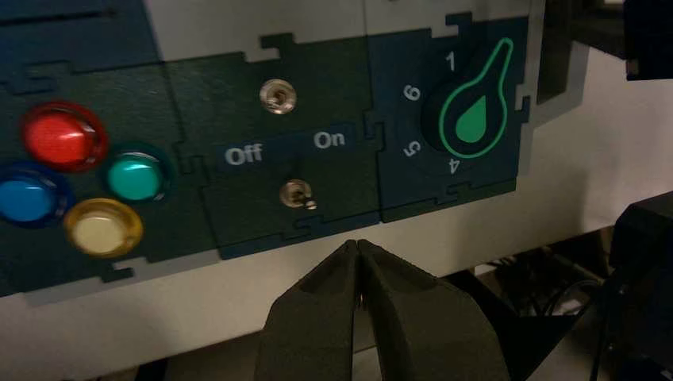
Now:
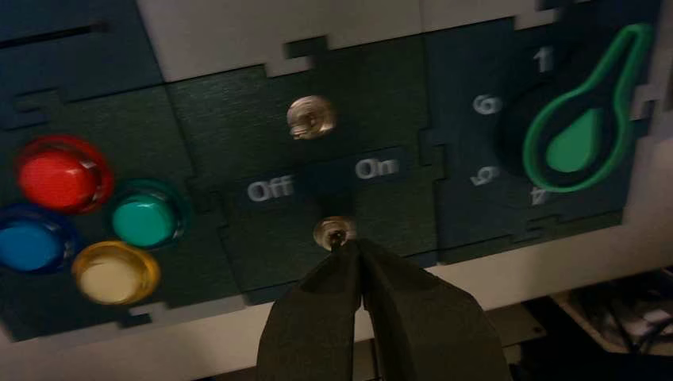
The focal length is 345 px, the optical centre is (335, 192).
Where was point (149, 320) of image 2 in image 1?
[130, 274]
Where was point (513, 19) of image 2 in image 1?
[430, 30]
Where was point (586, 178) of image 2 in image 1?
[483, 148]
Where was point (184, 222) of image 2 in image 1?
[170, 181]
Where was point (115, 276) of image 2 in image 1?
[104, 229]
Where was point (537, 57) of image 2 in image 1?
[448, 59]
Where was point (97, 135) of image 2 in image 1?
[97, 103]
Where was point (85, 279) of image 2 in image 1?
[76, 231]
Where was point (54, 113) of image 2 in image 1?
[59, 82]
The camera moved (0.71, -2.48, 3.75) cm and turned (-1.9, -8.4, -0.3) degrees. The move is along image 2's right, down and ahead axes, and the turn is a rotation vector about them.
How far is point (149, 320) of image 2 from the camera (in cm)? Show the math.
In image 1: (130, 274)
Lens distortion: small
With the camera's turn undone = (130, 274) rotated by (1.9, 8.4, 0.3) degrees = (194, 256)
Disparity in y = 256 − 320 = -64 px
Pixels from centre = 256 − 192 = 64 px
Depth = (focal length × move down − pixels from centre × move ahead) ÷ disparity = (345 × (-2.48) − 64 × 3.75) ÷ (-64) = (-855.6 − 240) ÷ (-64) = -1095.6 ÷ (-64) = 17.1 cm
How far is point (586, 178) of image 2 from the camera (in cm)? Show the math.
In image 1: (483, 148)
Lens distortion: small
With the camera's turn undone = (483, 148) rotated by (1.9, 8.4, 0.3) degrees = (549, 133)
Disparity in y = 133 − 178 = -45 px
Pixels from centre = 133 − 192 = -59 px
Depth = (focal length × move down − pixels from centre × move ahead) ÷ disparity = (345 × (-2.48) − (-59) × 3.75) ÷ (-45) = (-855.6 − (-221.25)) ÷ (-45) = -634.35 ÷ (-45) = 14.1 cm
